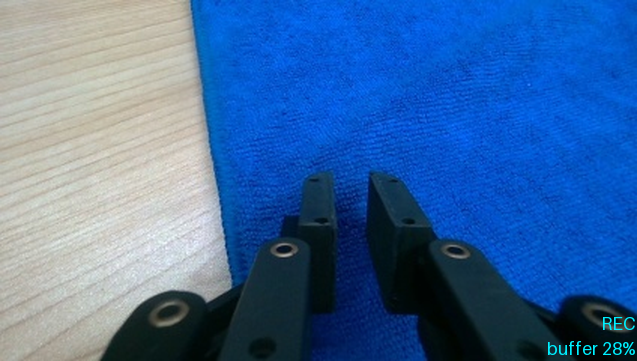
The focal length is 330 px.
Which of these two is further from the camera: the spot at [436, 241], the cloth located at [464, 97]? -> the cloth located at [464, 97]
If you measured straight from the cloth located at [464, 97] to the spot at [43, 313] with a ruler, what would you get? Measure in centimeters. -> approx. 18.8 cm
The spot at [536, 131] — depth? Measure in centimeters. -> approx. 15.8 cm
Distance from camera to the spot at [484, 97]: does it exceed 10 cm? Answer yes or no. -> yes
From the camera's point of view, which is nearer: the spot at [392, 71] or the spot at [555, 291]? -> the spot at [555, 291]
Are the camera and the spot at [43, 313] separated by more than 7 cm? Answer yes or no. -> yes
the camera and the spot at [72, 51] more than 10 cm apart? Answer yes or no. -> yes
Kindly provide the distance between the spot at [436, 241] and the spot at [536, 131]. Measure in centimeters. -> approx. 12.3 cm
